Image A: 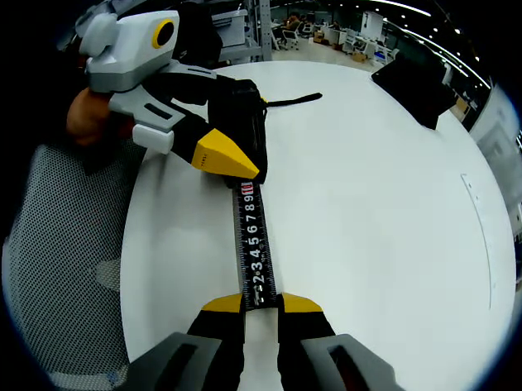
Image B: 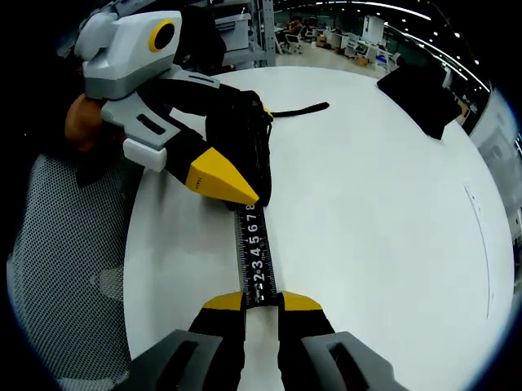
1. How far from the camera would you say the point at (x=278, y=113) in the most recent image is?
Roughly 9.2 inches from the viewpoint.
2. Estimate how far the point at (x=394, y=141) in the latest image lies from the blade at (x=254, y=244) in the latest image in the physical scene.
About 10.1 inches, straight-line.
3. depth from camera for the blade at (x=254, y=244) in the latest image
The camera is 4.8 inches from the blade at (x=254, y=244) in the latest image.
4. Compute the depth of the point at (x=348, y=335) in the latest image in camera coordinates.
About 1.9 inches.
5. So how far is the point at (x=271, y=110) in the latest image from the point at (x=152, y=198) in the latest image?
About 8.5 inches.
